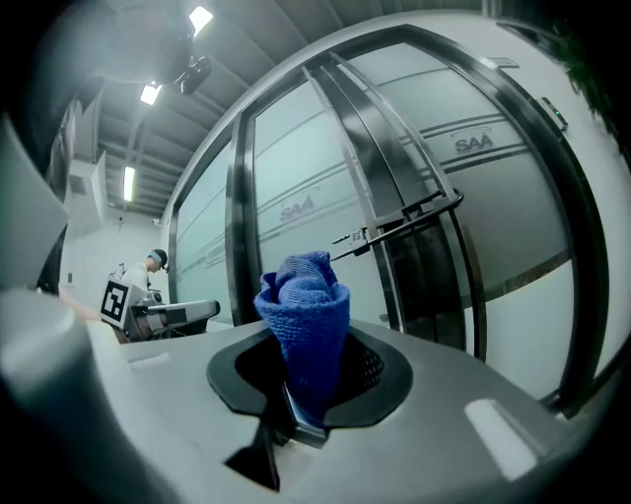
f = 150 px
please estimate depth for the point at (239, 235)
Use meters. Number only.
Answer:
0.706
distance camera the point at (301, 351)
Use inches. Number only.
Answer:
2.9
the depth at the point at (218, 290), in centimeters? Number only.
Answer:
86.5
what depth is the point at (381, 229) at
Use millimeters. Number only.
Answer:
359
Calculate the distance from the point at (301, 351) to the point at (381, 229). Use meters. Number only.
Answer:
0.350
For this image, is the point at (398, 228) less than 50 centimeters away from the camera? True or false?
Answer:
True
